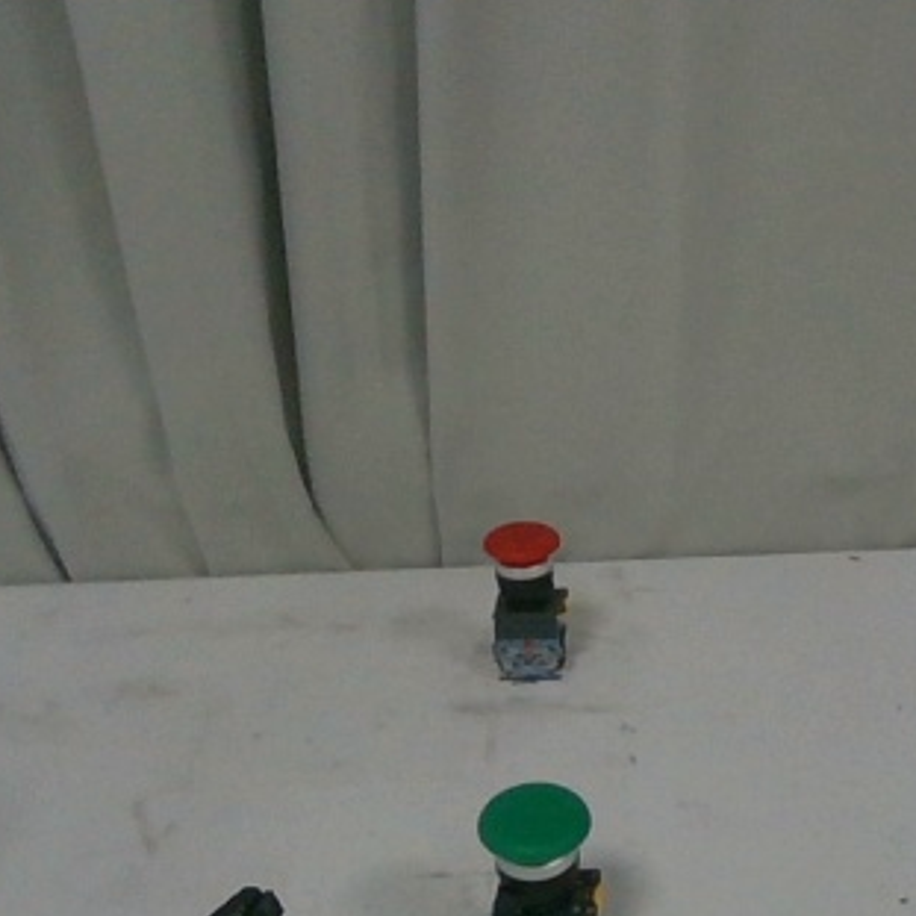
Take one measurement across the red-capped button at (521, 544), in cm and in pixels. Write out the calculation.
Physical size ≈ 3.6 cm
Edges: (484, 544), (558, 544)
Apparent size = 558 - 484 = 74 px
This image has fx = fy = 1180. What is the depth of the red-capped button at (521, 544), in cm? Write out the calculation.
Distance from the camera = focal length × physical size / apparent size = 1180 × 3.6 / 74 = 57.4 cm
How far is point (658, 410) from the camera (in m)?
0.654
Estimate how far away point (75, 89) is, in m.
0.549
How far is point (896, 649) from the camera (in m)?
0.628
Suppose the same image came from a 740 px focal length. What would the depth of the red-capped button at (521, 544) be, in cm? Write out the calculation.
Distance from the camera = focal length × physical size / apparent size = 740 × 3.6 / 74 = 36.0 cm
